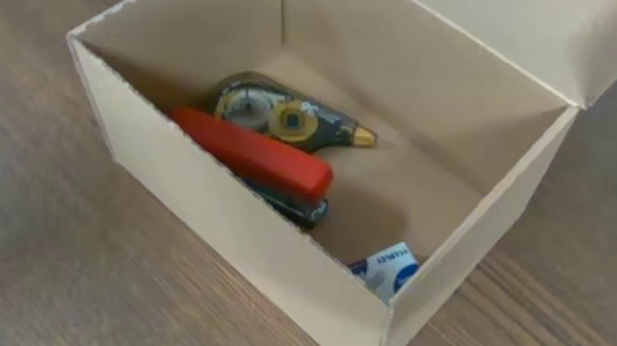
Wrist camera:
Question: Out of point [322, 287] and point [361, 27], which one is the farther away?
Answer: point [361, 27]

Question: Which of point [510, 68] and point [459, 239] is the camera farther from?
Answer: point [510, 68]

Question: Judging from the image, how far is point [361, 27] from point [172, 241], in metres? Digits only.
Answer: 0.155

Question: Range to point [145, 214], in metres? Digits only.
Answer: 0.370

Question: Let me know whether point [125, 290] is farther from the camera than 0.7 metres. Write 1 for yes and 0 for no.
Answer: 0

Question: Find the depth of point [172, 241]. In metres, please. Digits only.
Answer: 0.361

